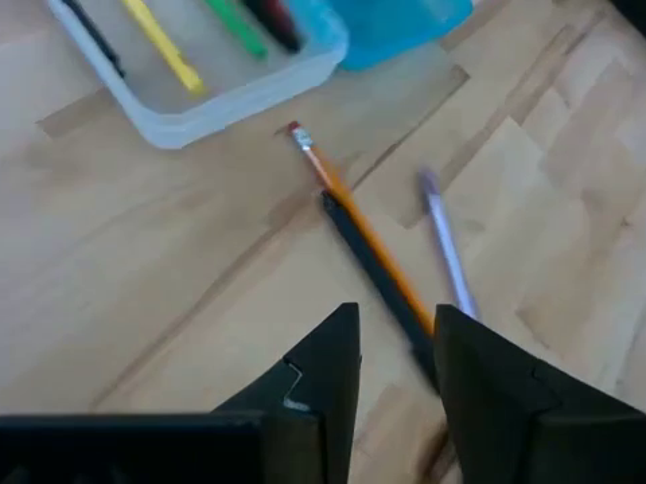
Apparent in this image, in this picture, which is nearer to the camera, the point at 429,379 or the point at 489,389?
the point at 489,389

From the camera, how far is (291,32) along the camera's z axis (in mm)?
291

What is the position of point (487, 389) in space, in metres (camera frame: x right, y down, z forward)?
(0.027, 0.024, 0.070)

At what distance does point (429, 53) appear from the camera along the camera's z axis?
0.360 meters

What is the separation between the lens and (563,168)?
0.357m

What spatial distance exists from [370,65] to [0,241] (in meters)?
0.245

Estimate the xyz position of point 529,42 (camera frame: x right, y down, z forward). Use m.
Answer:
(0.200, -0.194, 0.406)

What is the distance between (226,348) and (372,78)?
0.221 m

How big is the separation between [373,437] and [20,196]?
0.687 feet

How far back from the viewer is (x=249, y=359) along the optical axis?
0.728ft

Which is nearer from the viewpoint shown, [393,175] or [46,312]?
[46,312]

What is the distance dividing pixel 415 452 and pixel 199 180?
0.626 feet

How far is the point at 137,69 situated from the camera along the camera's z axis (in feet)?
0.840

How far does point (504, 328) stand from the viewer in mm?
278

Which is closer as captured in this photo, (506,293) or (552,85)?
(506,293)

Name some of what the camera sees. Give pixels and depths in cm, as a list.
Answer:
- dark pen (93, 27): 25.5 cm
- orange pencil (373, 241): 26.4 cm
- purple pen (446, 256): 28.3 cm
- yellow pencil (166, 39): 26.1 cm
- green marker (236, 24): 28.3 cm

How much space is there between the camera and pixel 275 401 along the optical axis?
6.1 centimetres

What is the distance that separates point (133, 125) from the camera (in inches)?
9.58
